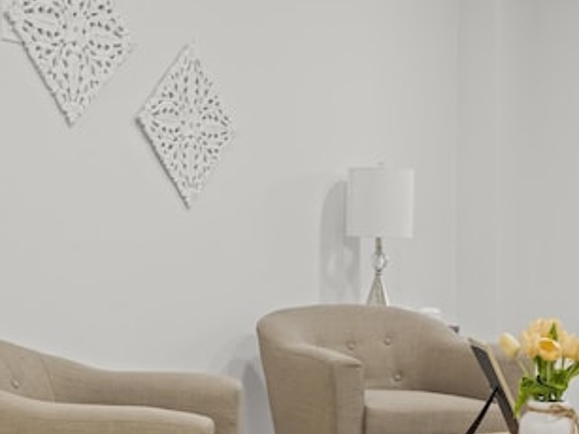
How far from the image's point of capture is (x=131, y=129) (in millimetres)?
3755

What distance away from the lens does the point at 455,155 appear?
5.97 meters

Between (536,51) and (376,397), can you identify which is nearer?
(376,397)

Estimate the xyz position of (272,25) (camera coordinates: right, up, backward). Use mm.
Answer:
(-68, 746, -4523)

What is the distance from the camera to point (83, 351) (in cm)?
350

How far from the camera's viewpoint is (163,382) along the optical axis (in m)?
3.01

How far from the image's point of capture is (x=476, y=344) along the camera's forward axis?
2.93m

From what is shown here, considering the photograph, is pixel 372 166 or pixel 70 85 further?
pixel 372 166

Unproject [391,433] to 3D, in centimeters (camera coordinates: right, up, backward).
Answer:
(32, -68, -364)

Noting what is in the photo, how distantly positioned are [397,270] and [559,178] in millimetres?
1340

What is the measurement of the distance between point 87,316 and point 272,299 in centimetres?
110

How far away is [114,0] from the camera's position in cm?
366

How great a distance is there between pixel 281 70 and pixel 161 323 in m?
1.24

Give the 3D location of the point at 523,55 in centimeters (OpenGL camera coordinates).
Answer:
(123, 85, -622)

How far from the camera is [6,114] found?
323cm

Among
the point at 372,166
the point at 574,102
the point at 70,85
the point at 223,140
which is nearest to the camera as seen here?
the point at 70,85

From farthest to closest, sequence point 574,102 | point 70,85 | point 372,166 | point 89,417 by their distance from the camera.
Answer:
point 574,102
point 372,166
point 70,85
point 89,417

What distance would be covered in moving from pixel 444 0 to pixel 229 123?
2.04m

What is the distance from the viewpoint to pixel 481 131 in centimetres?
594

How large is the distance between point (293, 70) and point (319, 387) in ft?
4.96

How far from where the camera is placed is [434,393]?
422 cm

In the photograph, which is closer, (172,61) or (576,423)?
(576,423)

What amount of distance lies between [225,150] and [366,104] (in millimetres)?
1139
